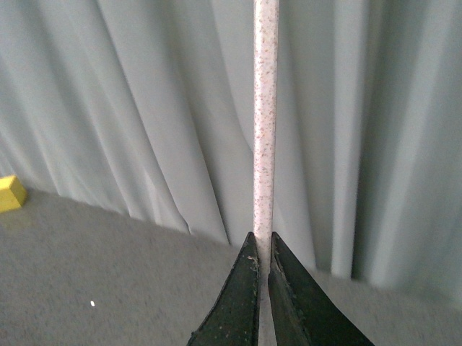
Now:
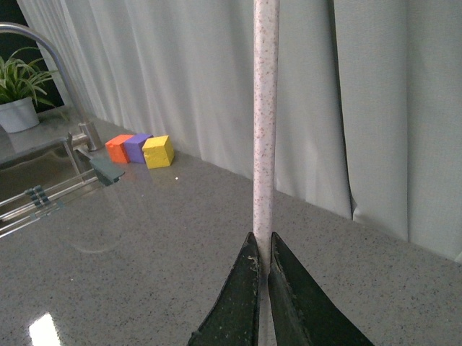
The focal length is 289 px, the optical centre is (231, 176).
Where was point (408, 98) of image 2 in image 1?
[203, 141]
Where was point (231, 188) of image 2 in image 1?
[86, 222]
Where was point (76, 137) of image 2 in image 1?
out of view
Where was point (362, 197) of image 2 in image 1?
[189, 219]
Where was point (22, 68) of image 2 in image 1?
out of view
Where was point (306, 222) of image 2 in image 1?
[153, 245]
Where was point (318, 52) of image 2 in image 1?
[128, 108]
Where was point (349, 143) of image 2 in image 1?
[166, 178]
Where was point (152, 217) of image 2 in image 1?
out of view
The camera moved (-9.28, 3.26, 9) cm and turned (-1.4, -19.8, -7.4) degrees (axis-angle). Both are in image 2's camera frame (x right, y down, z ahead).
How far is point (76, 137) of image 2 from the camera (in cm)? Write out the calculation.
Match in image 1: out of view, so can't triangulate
Depth by eye ≈ 88.7 cm
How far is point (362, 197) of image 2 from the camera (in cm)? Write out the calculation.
Match in image 1: (189, 219)
Lens distortion: small
Without the rotation = (189, 219) rotated by (1.4, 19.8, 7.4) degrees = (285, 213)
Disparity in x = 285 - 362 = -77 px
Pixels from centre = 285 - 231 = 54 px
Depth = (focal length * move right - pixels from centre * move ahead) / disparity = (289 * (-9.28) - 54 * 9) / (-77) = (-2681.92 - 486) / (-77) = -3167.92 / (-77) = 41.1 cm
